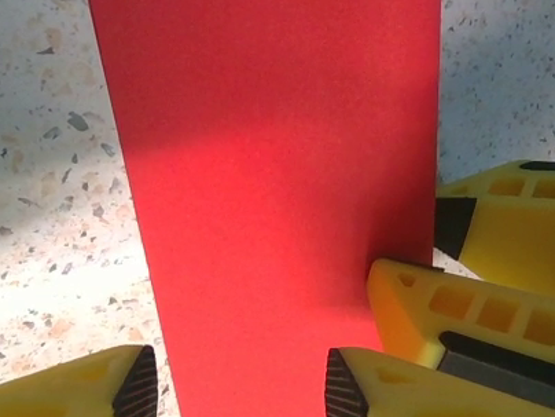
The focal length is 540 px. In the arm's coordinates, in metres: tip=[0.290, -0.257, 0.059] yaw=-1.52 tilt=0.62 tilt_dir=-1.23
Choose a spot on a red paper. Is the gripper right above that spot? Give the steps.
Red paper: at (268, 25)
Where the gripper would land: (130, 264)
Gap right in the picture ≈ 0.038 m
Gap up in the picture ≈ 0.056 m
Picture right, in the arm's axes = (cos(yaw), sin(yaw)) = (cos(-1.52), sin(-1.52)) = (0.051, -0.999)
Picture up, in the arm's axes = (-sin(yaw), cos(yaw)) = (0.999, 0.051)
Move = gap right * picture right + gap up * picture up = 0.038 * (0.051, -0.999) + 0.056 * (0.999, 0.051) = (0.058, -0.035) m
New position = tip + move = (0.290, -0.257) + (0.058, -0.035) = (0.348, -0.292) m
Distance to move = sqrt(0.058^2 + (-0.035)^2) = 0.068 m
Lined up (within 0.02 m)? 0.068 >= 0.02, so no
